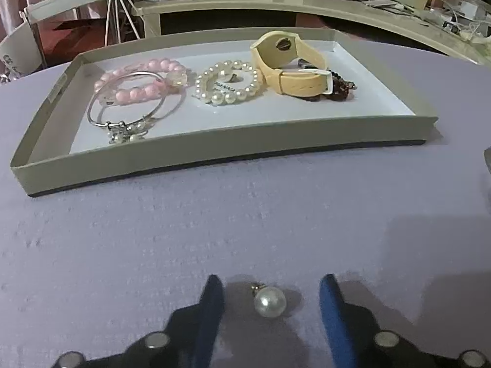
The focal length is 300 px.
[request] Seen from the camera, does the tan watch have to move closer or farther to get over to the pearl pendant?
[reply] closer
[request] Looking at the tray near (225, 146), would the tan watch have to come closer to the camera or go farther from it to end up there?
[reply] closer
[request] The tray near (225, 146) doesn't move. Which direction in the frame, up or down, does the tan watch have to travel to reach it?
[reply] down
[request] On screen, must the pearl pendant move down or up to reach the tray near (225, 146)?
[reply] up
